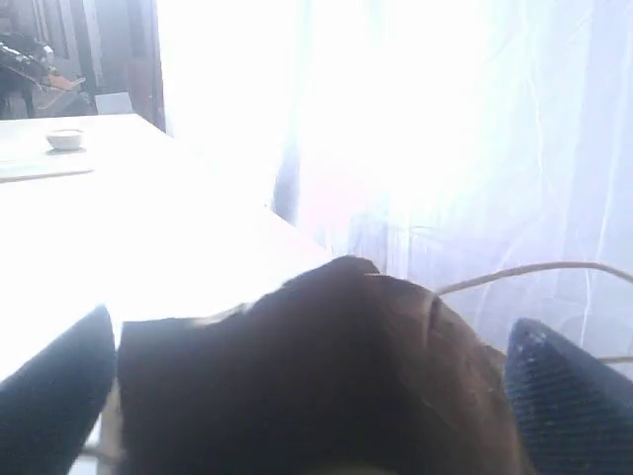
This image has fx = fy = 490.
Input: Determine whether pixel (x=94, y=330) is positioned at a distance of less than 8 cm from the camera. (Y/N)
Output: N
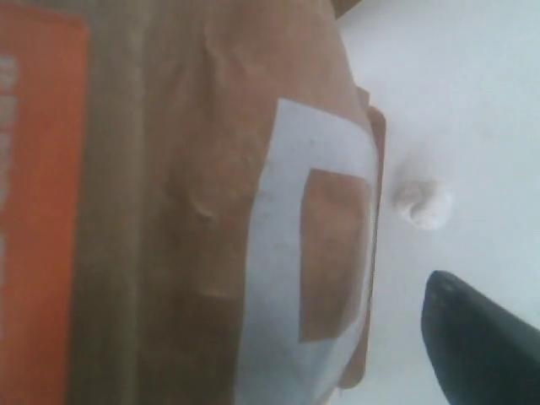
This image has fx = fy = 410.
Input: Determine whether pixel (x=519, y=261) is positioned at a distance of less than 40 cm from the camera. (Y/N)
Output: Y
